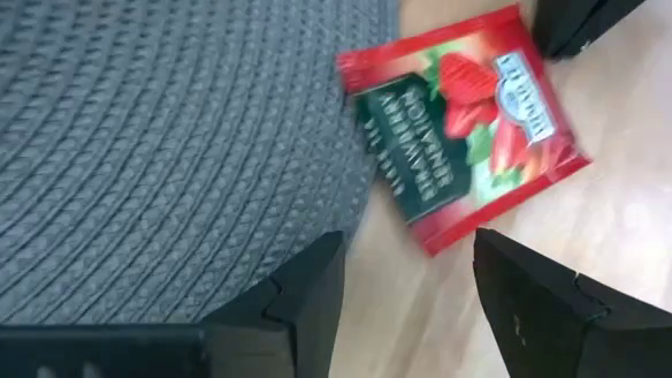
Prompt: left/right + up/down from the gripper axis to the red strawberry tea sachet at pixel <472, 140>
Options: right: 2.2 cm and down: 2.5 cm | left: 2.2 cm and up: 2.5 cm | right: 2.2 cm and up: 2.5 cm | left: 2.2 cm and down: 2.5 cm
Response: right: 2.2 cm and up: 2.5 cm

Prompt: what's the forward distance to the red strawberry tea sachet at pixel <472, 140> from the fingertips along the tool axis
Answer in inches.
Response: 0.8 in

